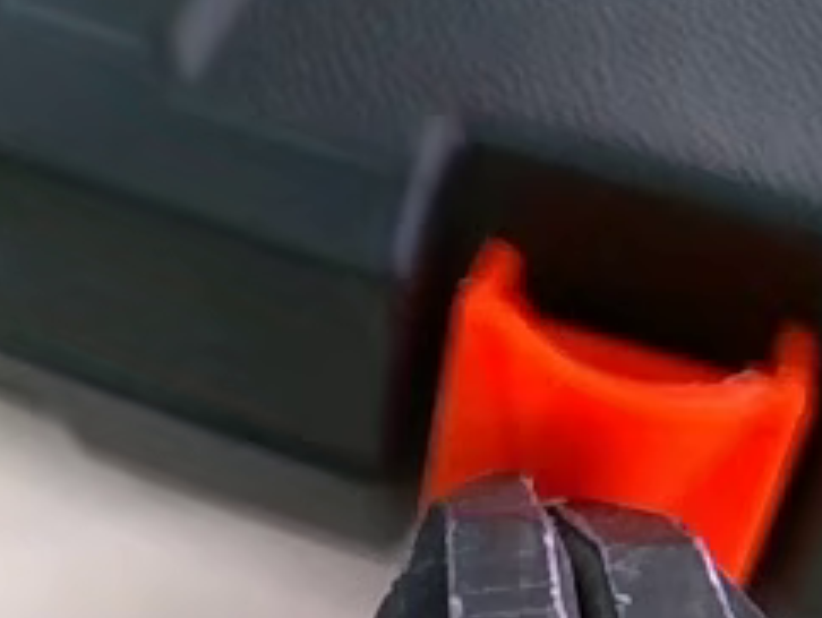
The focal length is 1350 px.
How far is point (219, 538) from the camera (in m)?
0.15
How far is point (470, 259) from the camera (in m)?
0.10
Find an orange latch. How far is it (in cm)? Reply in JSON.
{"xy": [606, 419], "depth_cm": 9.1}
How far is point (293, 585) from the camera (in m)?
0.14
